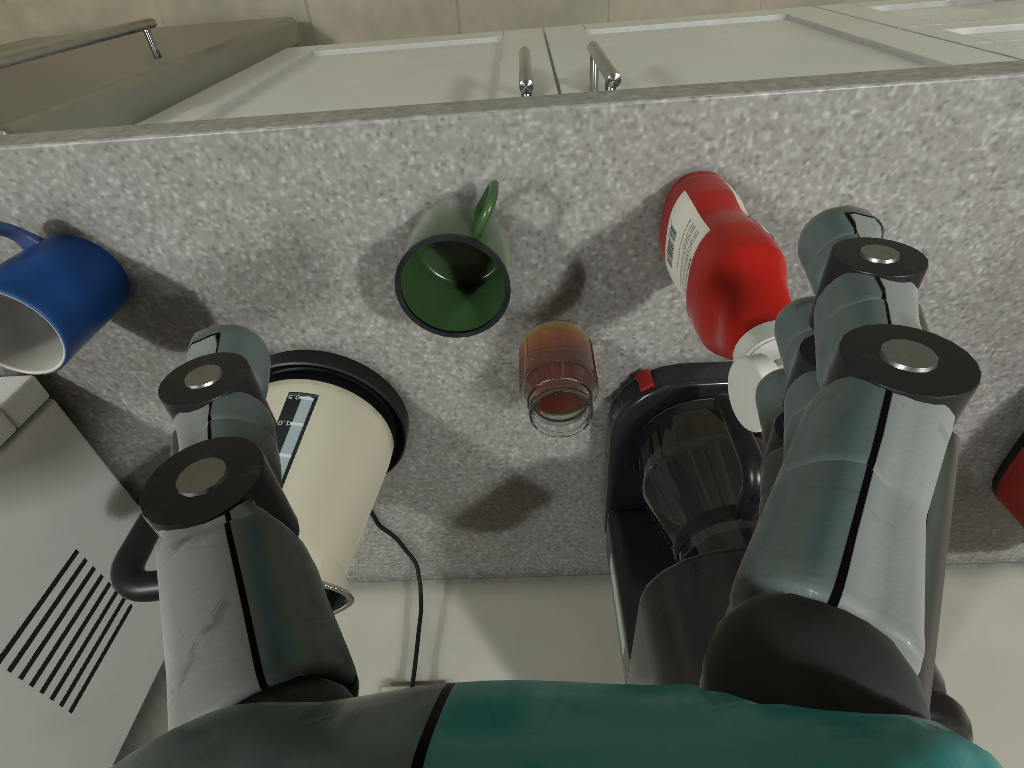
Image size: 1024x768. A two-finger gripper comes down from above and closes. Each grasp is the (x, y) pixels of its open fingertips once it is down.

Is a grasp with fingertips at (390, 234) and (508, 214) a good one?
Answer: Yes

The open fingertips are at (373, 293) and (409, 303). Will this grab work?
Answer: No

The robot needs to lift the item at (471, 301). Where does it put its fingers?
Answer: [[393, 253], [510, 238]]

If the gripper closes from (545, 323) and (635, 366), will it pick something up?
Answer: No

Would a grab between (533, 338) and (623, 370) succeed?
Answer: No

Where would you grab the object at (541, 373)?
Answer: [[516, 369], [599, 405]]

